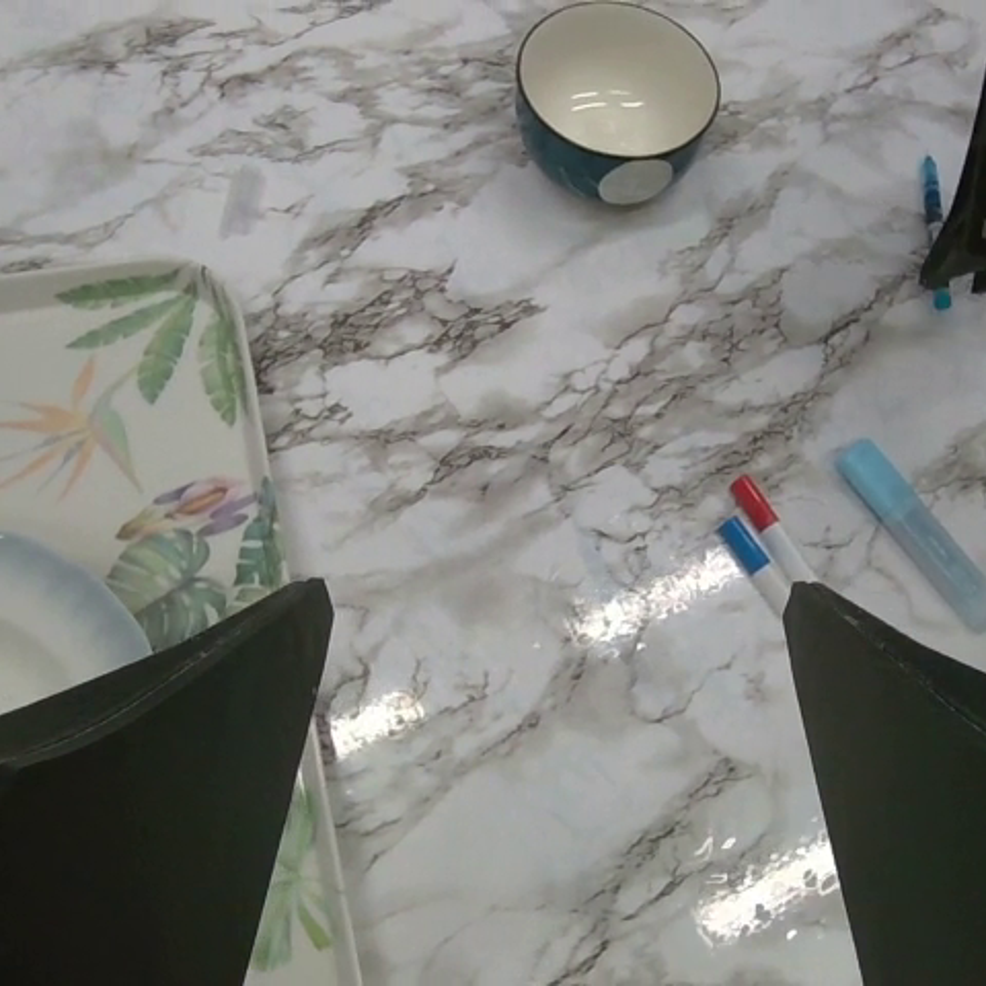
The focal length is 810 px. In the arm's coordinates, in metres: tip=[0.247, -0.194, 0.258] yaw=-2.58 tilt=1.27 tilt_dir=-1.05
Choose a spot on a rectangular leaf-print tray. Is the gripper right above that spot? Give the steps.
Rectangular leaf-print tray: at (97, 432)
Spot straight below the gripper: (503, 742)
Gap right in the image ≈ -0.202 m
Gap up in the image ≈ 0.139 m
Image right, in the arm's axes = (cos(yaw), sin(yaw)) = (cos(-2.58), sin(-2.58)) = (-0.846, -0.533)
Image up, in the arm's axes = (-sin(yaw), cos(yaw)) = (0.533, -0.846)
Move = gap right * image right + gap up * image up = -0.202 * (-0.846, -0.533) + 0.139 * (0.533, -0.846) = (0.245, -0.010) m
Goal = tip + move = (0.247, -0.194) + (0.245, -0.010) = (0.492, -0.204) m
Distance to move = sqrt(0.245^2 + (-0.010)^2) = 0.245 m
Lined up (within 0.02 m)? 0.245 >= 0.02, so no
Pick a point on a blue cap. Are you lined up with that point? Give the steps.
Blue cap: at (740, 543)
Spot straight below the gripper: (503, 742)
Gap right in the image ≈ 0.117 m
Gap up in the image ≈ 0.099 m
Image right, in the arm's axes = (cos(yaw), sin(yaw)) = (cos(-2.58), sin(-2.58)) = (-0.846, -0.533)
Image up, in the arm's axes = (-sin(yaw), cos(yaw)) = (0.533, -0.846)
Move = gap right * image right + gap up * image up = 0.117 * (-0.846, -0.533) + 0.099 * (0.533, -0.846) = (-0.046, -0.146) m
Goal = tip + move = (0.247, -0.194) + (-0.046, -0.146) = (0.201, -0.340) m
Distance to move = sqrt((-0.046)^2 + (-0.146)^2) = 0.153 m
Lined up (within 0.02 m)? 0.153 >= 0.02, so no
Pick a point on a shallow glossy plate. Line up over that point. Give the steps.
Shallow glossy plate: at (27, 625)
Spot straight below the gripper: (503, 742)
Gap right in the image ≈ -0.195 m
Gap up in the image ≈ 0.038 m
Image right, in the arm's axes = (cos(yaw), sin(yaw)) = (cos(-2.58), sin(-2.58)) = (-0.846, -0.533)
Image up, in the arm's axes = (-sin(yaw), cos(yaw)) = (0.533, -0.846)
Move = gap right * image right + gap up * image up = -0.195 * (-0.846, -0.533) + 0.038 * (0.533, -0.846) = (0.185, 0.072) m
Goal = tip + move = (0.247, -0.194) + (0.185, 0.072) = (0.432, -0.122) m
Distance to move = sqrt(0.185^2 + 0.072^2) = 0.199 m
Lined up to begin with (within 0.02 m)? 0.199 >= 0.02, so no
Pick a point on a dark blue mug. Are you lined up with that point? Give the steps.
Dark blue mug: at (617, 101)
Spot straight below the gripper: (503, 742)
Gap right in the image ≈ 0.050 m
Gap up in the image ≈ 0.363 m
Image right, in the arm's axes = (cos(yaw), sin(yaw)) = (cos(-2.58), sin(-2.58)) = (-0.846, -0.533)
Image up, in the arm's axes = (-sin(yaw), cos(yaw)) = (0.533, -0.846)
Move = gap right * image right + gap up * image up = 0.050 * (-0.846, -0.533) + 0.363 * (0.533, -0.846) = (0.151, -0.334) m
Goal = tip + move = (0.247, -0.194) + (0.151, -0.334) = (0.398, -0.528) m
Distance to move = sqrt(0.151^2 + (-0.334)^2) = 0.367 m
Lined up (within 0.02 m)? 0.367 >= 0.02, so no
